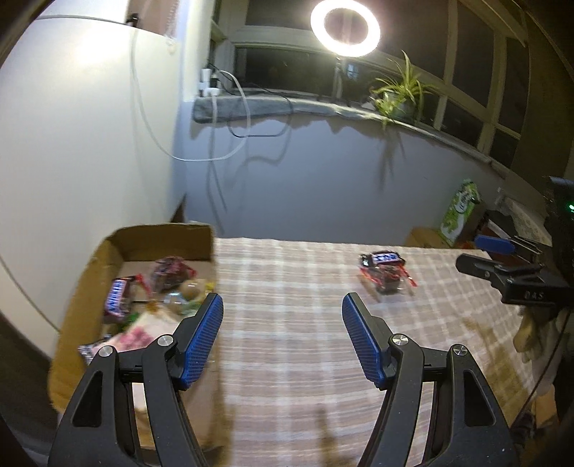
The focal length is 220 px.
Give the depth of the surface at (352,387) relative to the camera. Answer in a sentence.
The camera is separated from the surface at (352,387) by 188 mm.

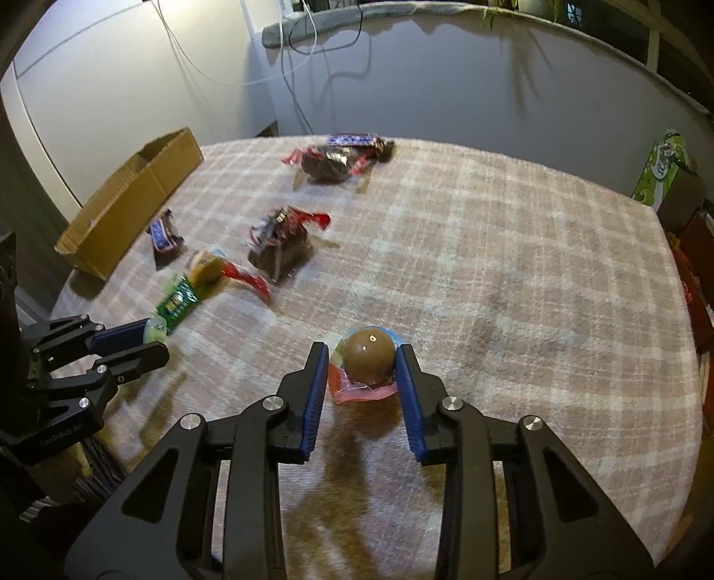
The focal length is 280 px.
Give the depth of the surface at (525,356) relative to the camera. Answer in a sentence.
The camera is separated from the surface at (525,356) by 132 mm.

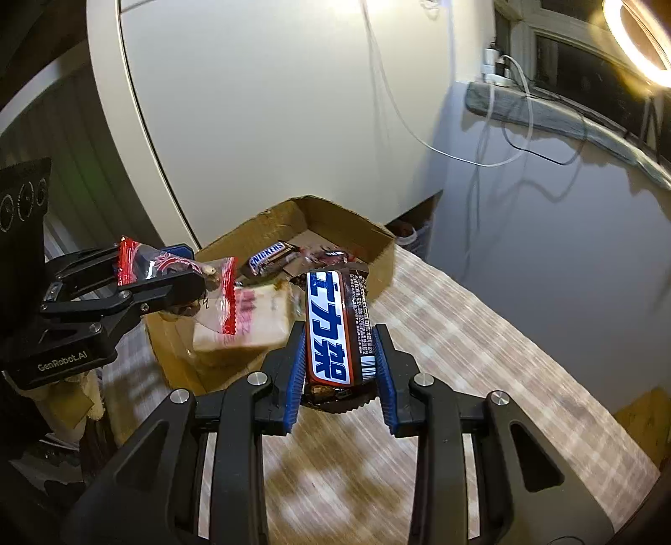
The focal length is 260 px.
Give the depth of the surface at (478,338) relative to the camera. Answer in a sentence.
The camera is separated from the surface at (478,338) by 231 mm.

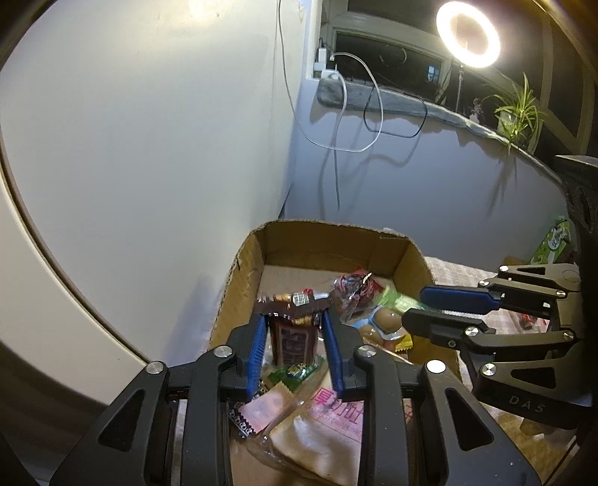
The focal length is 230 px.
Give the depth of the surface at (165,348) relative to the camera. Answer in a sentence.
The camera is separated from the surface at (165,348) by 147 mm.

